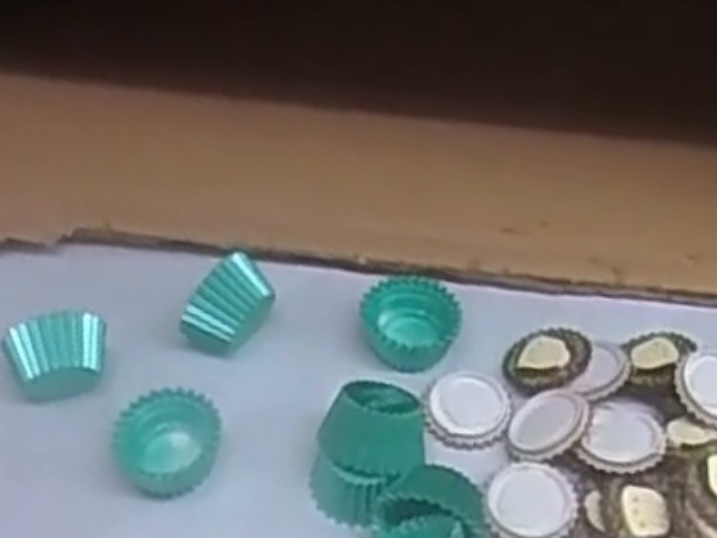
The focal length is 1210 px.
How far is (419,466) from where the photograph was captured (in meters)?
0.356

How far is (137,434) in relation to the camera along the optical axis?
37.4 cm

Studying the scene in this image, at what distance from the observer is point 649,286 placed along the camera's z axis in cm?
42.0

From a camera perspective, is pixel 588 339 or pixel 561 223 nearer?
pixel 588 339

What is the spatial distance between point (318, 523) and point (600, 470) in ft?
0.283

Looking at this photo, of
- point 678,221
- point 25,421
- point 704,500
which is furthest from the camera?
point 678,221

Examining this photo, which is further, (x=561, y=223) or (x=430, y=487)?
(x=561, y=223)

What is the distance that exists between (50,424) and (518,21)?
0.440 m

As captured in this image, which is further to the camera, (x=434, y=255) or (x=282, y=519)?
(x=434, y=255)

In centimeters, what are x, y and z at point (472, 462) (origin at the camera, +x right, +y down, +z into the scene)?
(3.6, 6.1, 37.9)

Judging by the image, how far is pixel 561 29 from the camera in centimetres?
73.6

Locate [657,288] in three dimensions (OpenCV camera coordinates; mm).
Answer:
(104, 7, 420)

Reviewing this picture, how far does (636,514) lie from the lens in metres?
0.354

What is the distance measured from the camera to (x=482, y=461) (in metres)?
0.379

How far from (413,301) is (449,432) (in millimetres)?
50

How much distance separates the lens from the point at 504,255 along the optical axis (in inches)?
16.82

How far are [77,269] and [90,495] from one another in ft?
0.311

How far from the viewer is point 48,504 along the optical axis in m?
0.370

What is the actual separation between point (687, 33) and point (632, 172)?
316 mm

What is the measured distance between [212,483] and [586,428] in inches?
4.61

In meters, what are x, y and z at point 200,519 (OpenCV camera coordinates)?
(-0.048, 0.076, 0.368)

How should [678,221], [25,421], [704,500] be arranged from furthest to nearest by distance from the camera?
[678,221] > [25,421] > [704,500]

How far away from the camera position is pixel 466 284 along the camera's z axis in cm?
42.5
